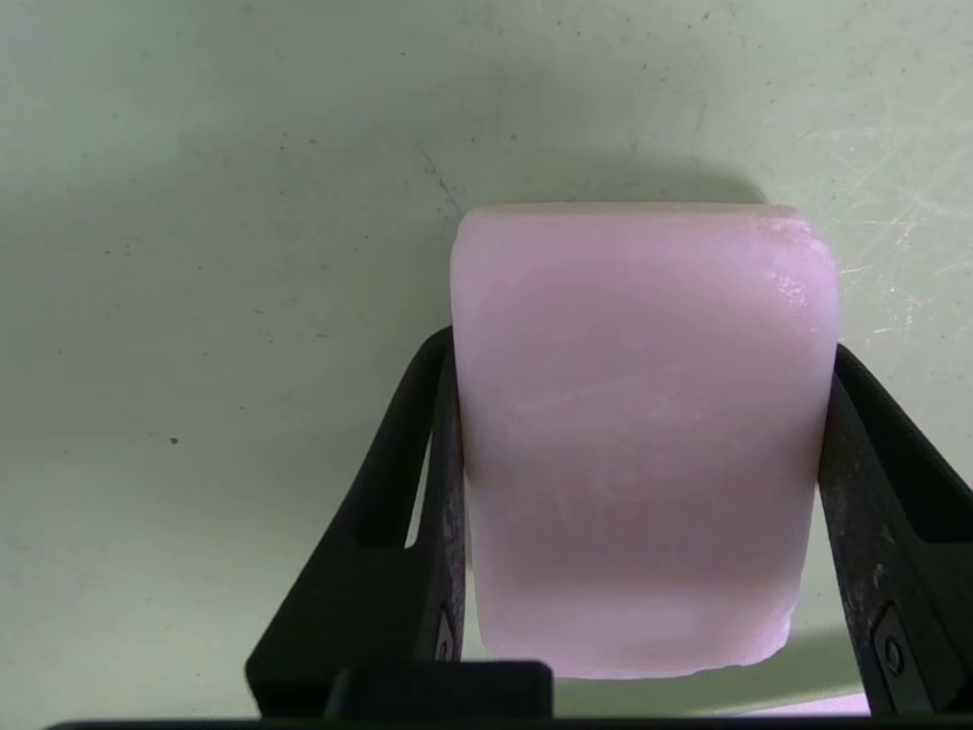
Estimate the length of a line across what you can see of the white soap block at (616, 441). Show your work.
Physical size ≈ 5.9 cm
Opposite edges: (464, 441), (820, 441)
Size in pixels = 820 - 464 = 356 px
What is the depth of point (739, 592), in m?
0.115
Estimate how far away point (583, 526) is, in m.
0.110
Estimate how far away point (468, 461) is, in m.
0.110
